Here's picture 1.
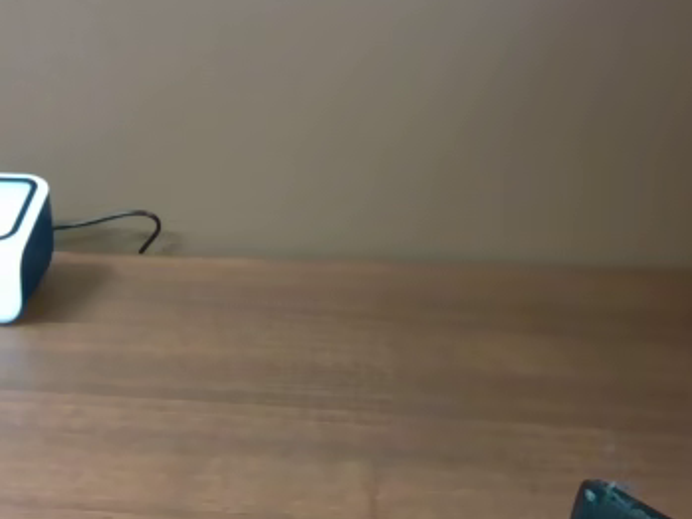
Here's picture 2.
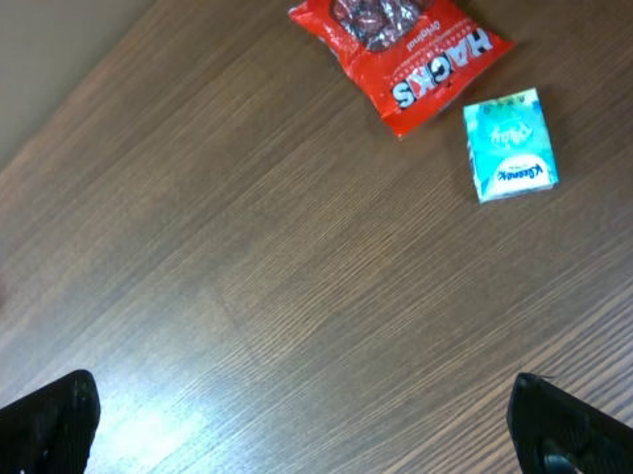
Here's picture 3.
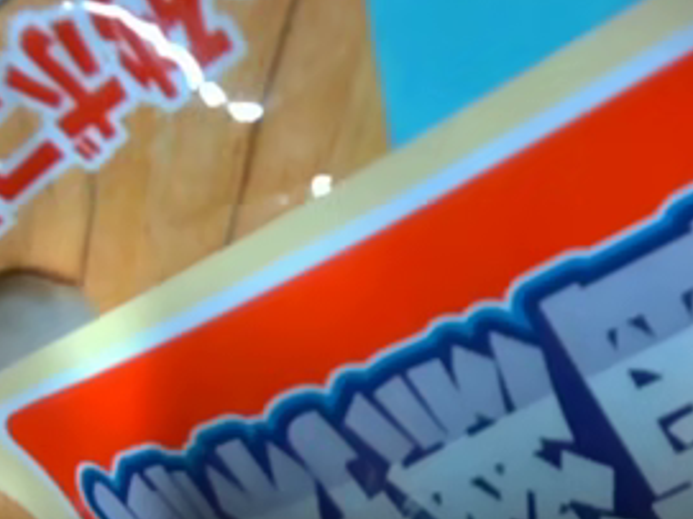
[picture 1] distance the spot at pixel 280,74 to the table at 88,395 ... 33 centimetres
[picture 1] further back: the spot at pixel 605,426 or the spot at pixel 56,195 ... The spot at pixel 56,195
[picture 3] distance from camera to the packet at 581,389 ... 6 centimetres
